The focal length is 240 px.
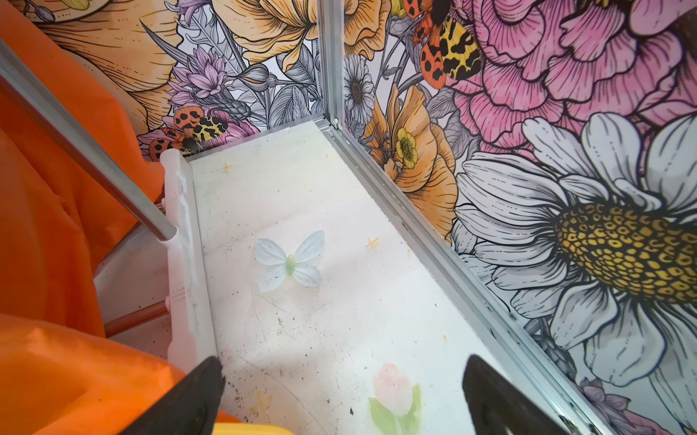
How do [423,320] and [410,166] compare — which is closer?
[423,320]

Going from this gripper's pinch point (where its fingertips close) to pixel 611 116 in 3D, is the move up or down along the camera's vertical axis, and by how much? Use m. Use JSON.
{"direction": "up", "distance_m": 0.131}

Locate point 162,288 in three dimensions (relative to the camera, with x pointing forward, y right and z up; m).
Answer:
(0.330, -0.243, -0.076)

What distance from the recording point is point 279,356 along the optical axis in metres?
0.28

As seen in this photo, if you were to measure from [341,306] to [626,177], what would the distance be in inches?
11.42

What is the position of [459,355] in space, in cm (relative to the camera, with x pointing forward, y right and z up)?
(28.3, 13.6, -13.8)

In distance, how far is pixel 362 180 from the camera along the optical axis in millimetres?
437

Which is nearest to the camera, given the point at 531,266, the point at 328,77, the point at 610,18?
the point at 610,18

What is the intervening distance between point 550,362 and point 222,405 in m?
0.40

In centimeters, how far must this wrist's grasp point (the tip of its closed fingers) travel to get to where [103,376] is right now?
17.0

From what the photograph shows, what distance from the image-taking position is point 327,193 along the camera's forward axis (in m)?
0.42

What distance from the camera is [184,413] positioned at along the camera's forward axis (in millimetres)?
71

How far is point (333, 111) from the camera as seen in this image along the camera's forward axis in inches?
22.13

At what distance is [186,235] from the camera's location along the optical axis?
0.33m

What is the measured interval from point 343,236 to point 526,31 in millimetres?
284

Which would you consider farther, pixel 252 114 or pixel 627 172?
pixel 252 114

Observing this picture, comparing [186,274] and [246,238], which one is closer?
[186,274]

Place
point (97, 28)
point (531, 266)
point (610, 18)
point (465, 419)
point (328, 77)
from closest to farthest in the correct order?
point (610, 18) < point (465, 419) < point (531, 266) < point (97, 28) < point (328, 77)

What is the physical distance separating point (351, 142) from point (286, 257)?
0.30m

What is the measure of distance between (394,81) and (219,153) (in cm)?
34.5

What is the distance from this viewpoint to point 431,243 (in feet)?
1.28

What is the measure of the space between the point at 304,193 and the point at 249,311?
195mm

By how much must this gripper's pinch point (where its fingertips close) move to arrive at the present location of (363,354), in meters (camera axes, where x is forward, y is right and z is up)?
(0.189, 0.024, -0.087)

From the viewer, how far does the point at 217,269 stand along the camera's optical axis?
0.34m

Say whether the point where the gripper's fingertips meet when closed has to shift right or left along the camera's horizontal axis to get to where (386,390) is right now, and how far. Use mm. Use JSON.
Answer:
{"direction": "right", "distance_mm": 48}

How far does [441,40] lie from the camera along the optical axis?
291mm

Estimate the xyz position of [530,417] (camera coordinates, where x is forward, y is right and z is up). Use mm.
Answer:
(63, 49, -46)
